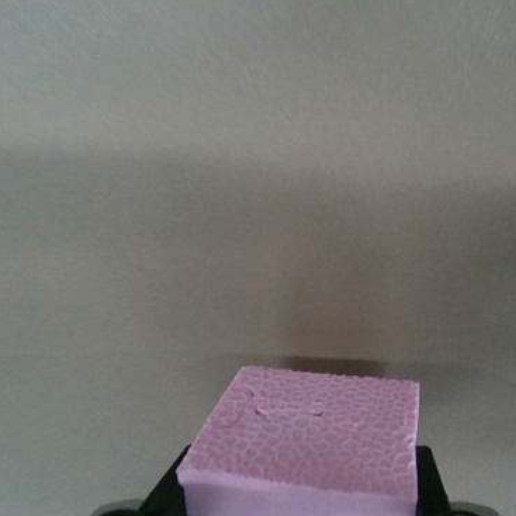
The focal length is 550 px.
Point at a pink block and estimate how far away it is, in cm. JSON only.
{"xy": [297, 473], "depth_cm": 13.5}
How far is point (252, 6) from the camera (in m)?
0.163
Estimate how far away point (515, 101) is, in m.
0.174
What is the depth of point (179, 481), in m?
0.132
